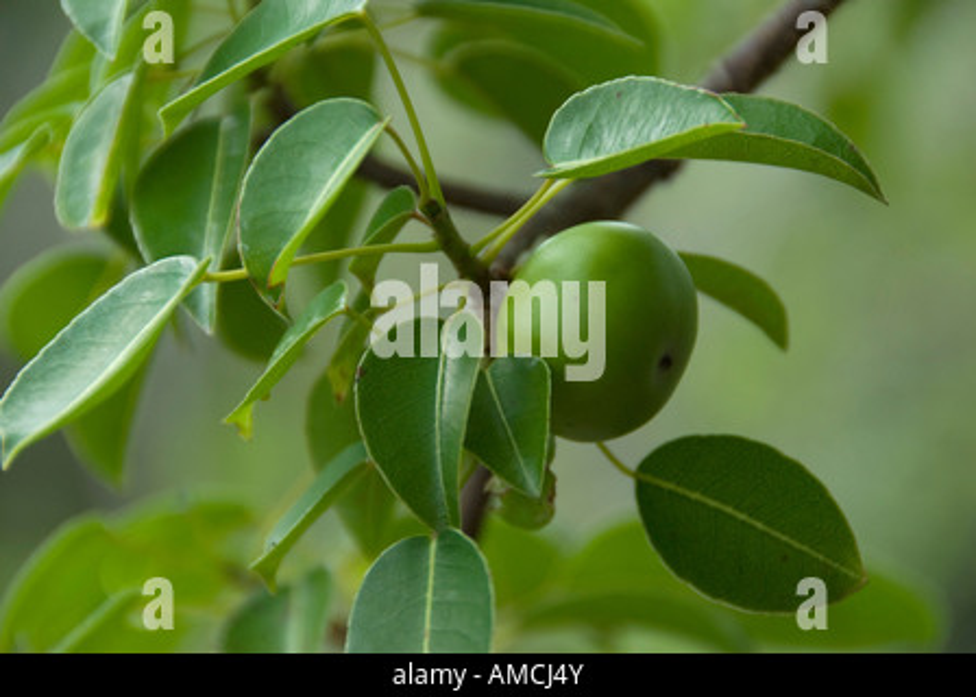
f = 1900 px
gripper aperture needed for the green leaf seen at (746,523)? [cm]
Measured across, the green leaf seen at (746,523) comes to 2.6 cm.
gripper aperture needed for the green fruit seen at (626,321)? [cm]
Measured across, the green fruit seen at (626,321) comes to 3.1 cm.
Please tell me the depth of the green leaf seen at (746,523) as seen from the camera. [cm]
The camera sees the green leaf seen at (746,523) at a depth of 31.0 cm.
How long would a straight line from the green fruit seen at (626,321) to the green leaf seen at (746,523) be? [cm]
The segment joining the green fruit seen at (626,321) and the green leaf seen at (746,523) has a length of 4.1 cm.
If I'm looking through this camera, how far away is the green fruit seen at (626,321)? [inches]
The z-distance from the camera to the green fruit seen at (626,321) is 11.6 in.
